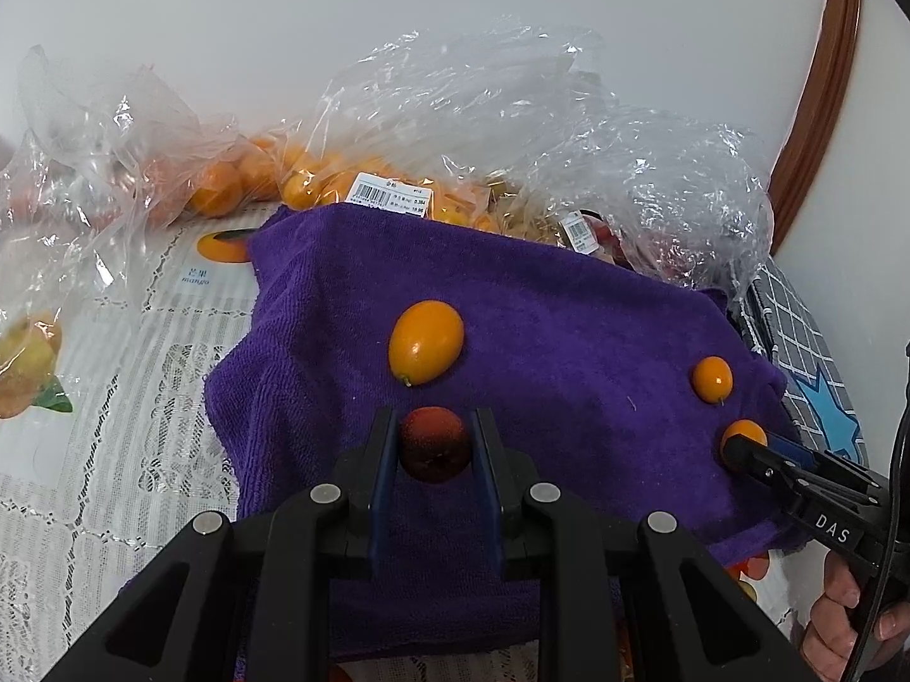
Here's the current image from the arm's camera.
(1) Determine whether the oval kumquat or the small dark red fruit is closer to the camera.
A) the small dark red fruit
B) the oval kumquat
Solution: A
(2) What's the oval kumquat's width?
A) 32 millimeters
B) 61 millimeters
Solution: A
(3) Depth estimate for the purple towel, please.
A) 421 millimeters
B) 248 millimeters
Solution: B
